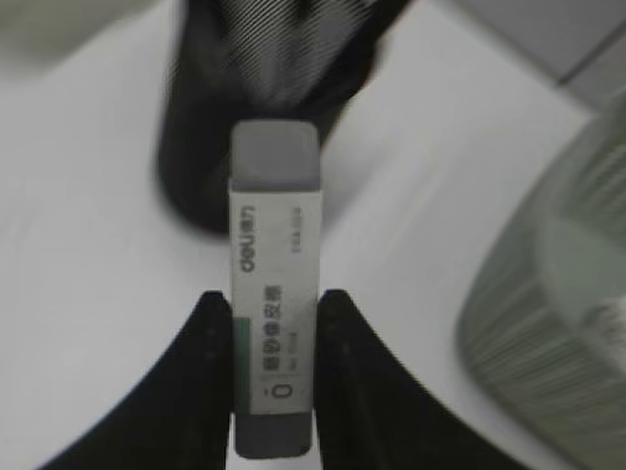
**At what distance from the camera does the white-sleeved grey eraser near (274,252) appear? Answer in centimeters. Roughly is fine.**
Seen from the camera, the white-sleeved grey eraser near (274,252) lies at a depth of 10 cm.

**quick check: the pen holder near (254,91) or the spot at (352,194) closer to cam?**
Of the pen holder near (254,91) and the spot at (352,194), the one in front from the camera's view is the pen holder near (254,91).

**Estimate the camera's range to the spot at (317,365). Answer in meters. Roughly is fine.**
Seen from the camera, the spot at (317,365) lies at a depth of 0.11 m.

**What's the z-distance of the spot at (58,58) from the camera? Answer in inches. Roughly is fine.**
The spot at (58,58) sits 12 in from the camera.

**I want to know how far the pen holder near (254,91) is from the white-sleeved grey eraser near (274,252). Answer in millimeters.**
The direct distance between the pen holder near (254,91) and the white-sleeved grey eraser near (274,252) works out to 138 mm.

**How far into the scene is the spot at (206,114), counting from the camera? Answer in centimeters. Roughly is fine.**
Relative to the camera, the spot at (206,114) sits at a depth of 22 cm.

